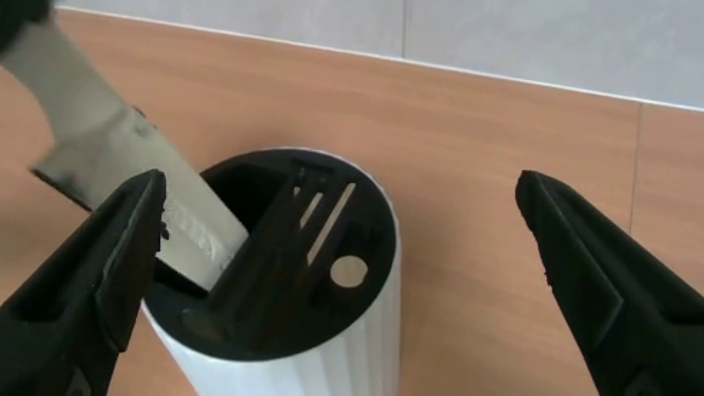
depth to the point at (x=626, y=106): 63.5 centimetres
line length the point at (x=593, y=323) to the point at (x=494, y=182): 50.1 centimetres
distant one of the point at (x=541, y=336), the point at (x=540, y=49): the point at (x=540, y=49)
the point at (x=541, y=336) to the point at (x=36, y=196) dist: 64.9 centimetres
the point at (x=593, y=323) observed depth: 10.2 centimetres
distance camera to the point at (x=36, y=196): 62.0 centimetres
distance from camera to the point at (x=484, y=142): 64.0 centimetres
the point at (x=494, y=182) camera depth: 58.6 centimetres
